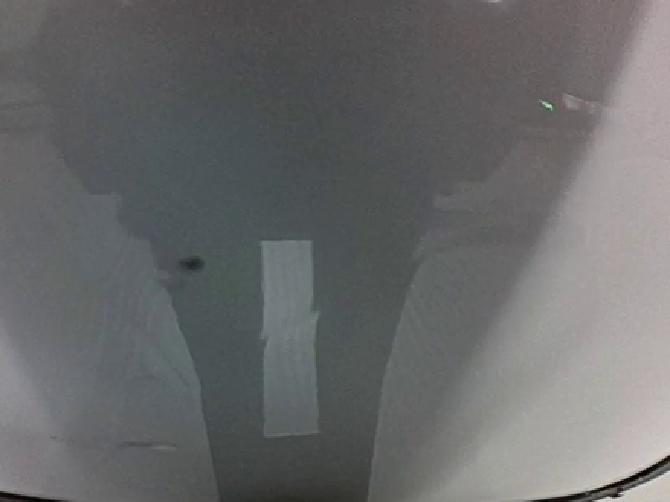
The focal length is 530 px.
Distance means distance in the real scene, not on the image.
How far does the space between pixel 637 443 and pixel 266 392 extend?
0.080 meters

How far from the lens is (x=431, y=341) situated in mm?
68

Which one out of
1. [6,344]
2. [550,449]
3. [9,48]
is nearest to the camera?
[9,48]

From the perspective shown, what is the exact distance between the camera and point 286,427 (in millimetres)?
77

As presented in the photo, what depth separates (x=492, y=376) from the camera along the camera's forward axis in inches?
2.90

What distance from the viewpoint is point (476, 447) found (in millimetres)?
86

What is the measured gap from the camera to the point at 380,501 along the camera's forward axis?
92mm

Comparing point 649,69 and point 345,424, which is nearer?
point 649,69

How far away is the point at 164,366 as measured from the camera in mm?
68

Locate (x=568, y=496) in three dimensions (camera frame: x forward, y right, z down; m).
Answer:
(0.106, 0.055, 0.056)

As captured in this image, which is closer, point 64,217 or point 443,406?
point 64,217

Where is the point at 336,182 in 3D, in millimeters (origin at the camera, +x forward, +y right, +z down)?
(53, 0, -7)

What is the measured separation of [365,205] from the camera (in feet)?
0.178

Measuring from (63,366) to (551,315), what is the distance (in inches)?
2.71

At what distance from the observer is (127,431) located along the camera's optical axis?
7.8 cm

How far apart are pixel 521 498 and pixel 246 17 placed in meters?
0.108

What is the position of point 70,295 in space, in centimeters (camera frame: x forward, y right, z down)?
(6.0, -3.3, 0.5)

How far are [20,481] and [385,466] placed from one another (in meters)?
0.078

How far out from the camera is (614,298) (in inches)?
2.58

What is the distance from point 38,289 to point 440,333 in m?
0.052

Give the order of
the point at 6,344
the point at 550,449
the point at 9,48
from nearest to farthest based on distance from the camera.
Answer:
the point at 9,48, the point at 6,344, the point at 550,449

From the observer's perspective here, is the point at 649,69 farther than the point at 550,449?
No

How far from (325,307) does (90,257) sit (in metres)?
0.028
